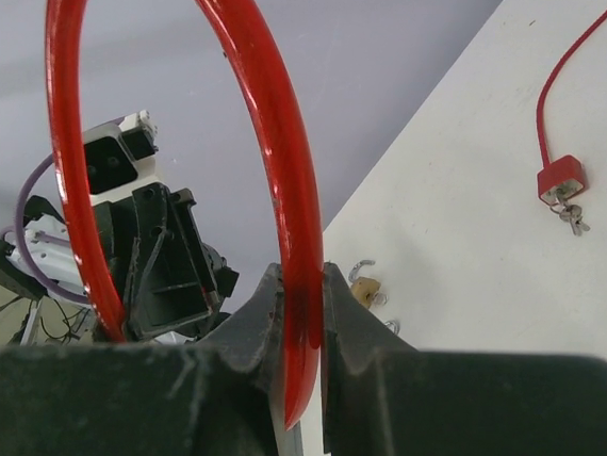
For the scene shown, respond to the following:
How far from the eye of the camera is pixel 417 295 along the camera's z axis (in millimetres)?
447

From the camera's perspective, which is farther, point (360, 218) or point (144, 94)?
point (144, 94)

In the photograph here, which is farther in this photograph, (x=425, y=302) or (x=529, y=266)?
(x=425, y=302)

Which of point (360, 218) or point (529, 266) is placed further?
point (360, 218)

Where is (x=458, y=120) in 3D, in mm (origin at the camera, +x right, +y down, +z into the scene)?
(221, -153, 584)

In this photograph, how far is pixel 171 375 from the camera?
0.110 ft

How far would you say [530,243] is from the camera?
1.157 feet

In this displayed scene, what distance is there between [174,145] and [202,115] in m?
0.082

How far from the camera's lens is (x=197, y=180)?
832mm

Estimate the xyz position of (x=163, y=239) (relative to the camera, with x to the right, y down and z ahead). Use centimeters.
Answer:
(-9.2, 0.7, 27.5)

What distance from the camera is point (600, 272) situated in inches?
11.24

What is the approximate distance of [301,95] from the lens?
2.582 ft

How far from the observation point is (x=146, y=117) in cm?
32.5

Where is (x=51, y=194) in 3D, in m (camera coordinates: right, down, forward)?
(-0.462, -0.062, 0.760)

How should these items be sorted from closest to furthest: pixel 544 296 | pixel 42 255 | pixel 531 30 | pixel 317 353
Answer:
pixel 317 353, pixel 544 296, pixel 42 255, pixel 531 30

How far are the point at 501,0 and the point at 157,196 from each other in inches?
30.25

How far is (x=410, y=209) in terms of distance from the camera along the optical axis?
1.859 feet

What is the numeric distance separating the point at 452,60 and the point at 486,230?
1.661 feet

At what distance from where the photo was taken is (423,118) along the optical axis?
69.8cm

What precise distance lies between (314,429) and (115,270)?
328mm

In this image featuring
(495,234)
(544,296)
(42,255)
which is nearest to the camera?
(544,296)

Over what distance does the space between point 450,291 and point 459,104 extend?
328mm

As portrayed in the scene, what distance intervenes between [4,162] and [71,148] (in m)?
0.765
